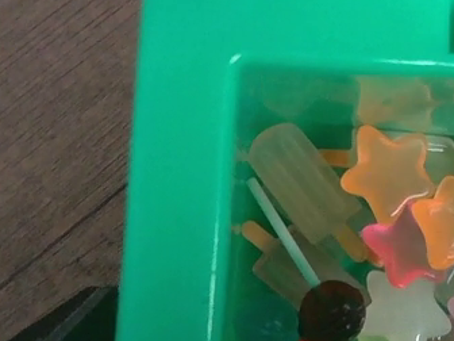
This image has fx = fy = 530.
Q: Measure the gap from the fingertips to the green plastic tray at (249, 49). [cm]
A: 5.9cm
